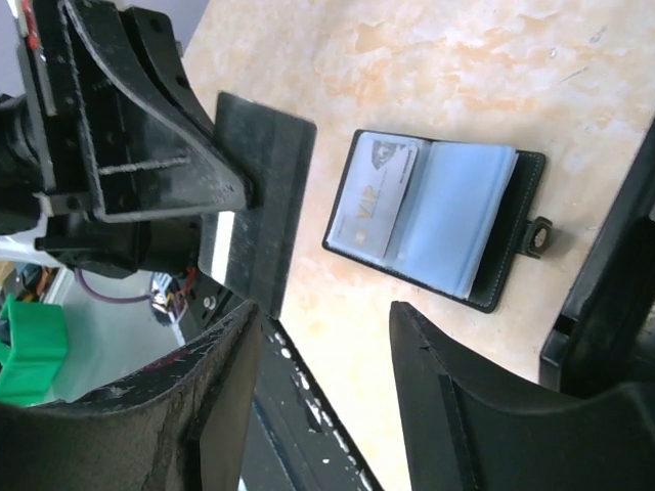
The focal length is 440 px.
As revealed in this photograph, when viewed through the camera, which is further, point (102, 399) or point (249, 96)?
point (249, 96)

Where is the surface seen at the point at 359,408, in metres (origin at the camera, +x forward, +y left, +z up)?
(0.332, -0.024, -0.123)

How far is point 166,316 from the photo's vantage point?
0.534 metres

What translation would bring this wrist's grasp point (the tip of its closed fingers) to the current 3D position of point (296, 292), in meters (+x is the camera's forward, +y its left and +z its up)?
(0.250, 0.028, -0.020)

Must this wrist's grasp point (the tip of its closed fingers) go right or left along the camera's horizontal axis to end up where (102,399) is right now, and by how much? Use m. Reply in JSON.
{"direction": "left", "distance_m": 0.036}

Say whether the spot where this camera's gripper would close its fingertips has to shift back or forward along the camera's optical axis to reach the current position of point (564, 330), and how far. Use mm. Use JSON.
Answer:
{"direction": "forward", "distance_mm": 25}

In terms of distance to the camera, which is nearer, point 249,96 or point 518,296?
point 518,296

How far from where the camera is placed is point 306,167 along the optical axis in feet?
0.557

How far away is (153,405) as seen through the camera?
0.067 metres

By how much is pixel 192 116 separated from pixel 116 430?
171mm

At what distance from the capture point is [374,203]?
335 mm

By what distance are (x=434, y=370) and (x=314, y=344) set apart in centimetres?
29.3

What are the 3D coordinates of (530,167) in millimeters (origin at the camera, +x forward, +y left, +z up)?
(266, -124, 48)

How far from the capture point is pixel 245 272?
19.3 cm

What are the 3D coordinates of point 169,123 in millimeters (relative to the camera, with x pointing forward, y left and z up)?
(189, 67, 52)

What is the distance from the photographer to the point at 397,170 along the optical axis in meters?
0.324

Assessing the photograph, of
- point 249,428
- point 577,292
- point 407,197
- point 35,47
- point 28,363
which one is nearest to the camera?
point 577,292

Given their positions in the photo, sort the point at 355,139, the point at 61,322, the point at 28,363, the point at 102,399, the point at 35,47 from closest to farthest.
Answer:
the point at 102,399 → the point at 35,47 → the point at 355,139 → the point at 28,363 → the point at 61,322

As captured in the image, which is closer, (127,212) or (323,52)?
(127,212)

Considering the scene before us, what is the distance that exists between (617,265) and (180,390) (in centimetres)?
17.2

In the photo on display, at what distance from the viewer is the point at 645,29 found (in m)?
0.240

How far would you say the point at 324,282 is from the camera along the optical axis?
1.237 feet

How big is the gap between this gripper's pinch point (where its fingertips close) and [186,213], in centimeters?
8.6

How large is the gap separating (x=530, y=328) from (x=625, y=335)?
0.161ft

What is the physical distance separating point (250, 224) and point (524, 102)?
20.3 centimetres

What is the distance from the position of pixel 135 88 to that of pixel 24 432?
18.4cm

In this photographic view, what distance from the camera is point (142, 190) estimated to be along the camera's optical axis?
0.213m
